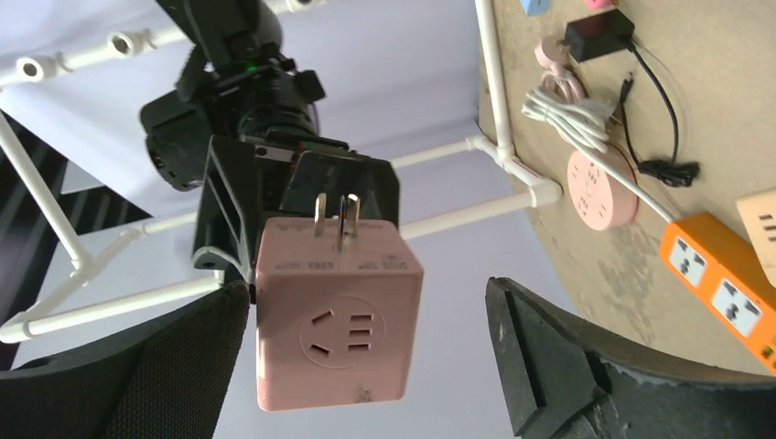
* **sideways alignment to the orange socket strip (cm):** 26 to the right
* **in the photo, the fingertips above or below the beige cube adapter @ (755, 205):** below
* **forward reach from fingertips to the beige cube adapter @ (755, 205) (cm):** 8
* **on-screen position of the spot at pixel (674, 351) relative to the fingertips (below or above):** below
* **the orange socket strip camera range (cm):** 31
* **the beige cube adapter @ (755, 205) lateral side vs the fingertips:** right
